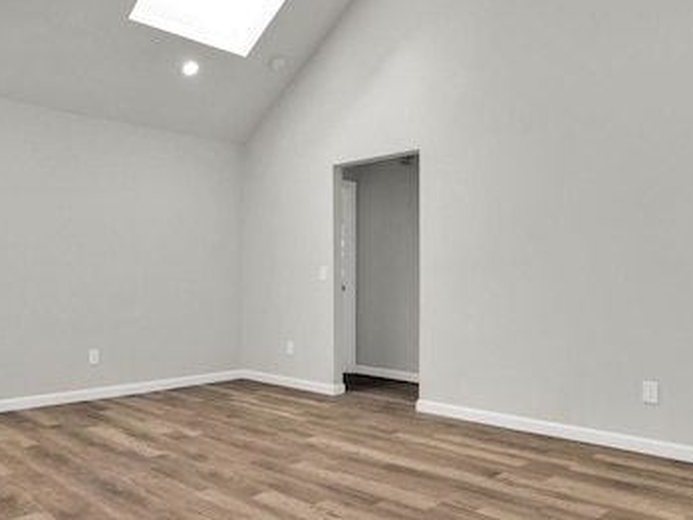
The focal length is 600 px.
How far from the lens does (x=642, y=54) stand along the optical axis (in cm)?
370

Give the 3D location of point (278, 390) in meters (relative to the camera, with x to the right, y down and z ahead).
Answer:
(-0.64, 1.22, 5.48)

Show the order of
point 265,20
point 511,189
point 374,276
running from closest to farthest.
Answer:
point 511,189, point 265,20, point 374,276

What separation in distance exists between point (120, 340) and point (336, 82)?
2978 mm

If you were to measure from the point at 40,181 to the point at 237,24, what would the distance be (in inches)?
83.9

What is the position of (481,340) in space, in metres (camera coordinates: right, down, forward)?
(0.96, 0.58, 4.31)

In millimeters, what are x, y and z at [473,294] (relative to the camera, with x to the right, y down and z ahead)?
(907, 260, 4372)

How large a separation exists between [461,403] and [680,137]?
221 centimetres

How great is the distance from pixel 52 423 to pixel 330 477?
224 centimetres

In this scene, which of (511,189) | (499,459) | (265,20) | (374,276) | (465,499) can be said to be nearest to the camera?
(465,499)

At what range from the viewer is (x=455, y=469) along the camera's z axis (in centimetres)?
321

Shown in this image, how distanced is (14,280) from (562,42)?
431cm

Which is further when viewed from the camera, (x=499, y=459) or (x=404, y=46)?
(x=404, y=46)

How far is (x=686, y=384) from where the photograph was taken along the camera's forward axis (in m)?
3.47

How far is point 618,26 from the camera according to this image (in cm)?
380

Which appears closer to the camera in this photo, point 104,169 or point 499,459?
point 499,459

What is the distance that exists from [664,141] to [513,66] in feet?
3.76

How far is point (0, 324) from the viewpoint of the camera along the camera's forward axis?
4.42 m

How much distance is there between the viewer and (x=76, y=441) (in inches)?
142

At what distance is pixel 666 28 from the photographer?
362 cm

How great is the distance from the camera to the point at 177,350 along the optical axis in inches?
219

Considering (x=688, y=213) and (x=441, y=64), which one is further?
(x=441, y=64)

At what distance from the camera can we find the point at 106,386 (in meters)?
5.02
